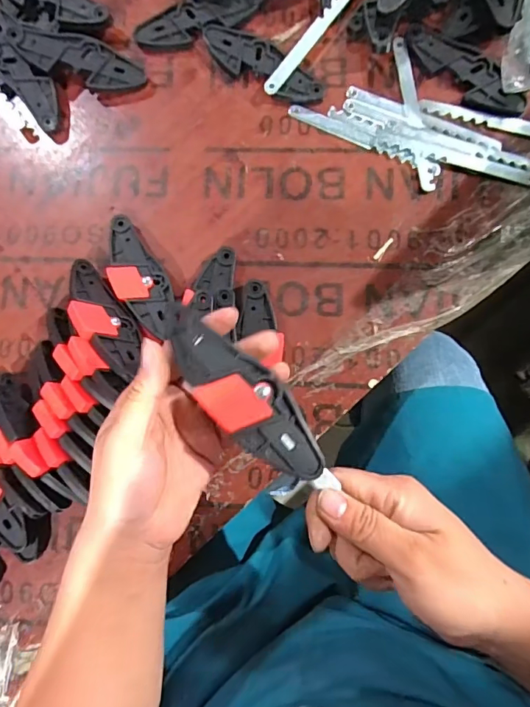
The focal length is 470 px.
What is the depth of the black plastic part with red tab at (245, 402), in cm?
27.6
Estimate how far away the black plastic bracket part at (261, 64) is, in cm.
44.8
